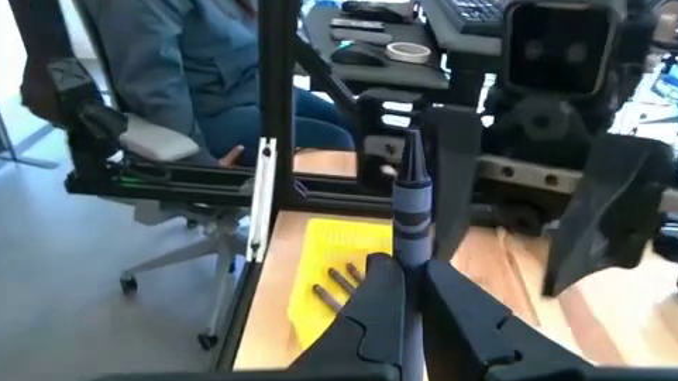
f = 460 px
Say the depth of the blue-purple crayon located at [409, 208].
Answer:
0.098 m.
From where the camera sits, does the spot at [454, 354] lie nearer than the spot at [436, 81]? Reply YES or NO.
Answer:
YES.
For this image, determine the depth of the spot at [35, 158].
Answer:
2.367 m.
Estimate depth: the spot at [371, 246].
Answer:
0.530 m.
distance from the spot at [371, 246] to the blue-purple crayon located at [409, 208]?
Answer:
0.437 m.
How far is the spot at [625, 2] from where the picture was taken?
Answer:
0.183 m.
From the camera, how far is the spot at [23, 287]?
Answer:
1.611 m.
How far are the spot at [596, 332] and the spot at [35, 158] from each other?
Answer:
2.608 m.
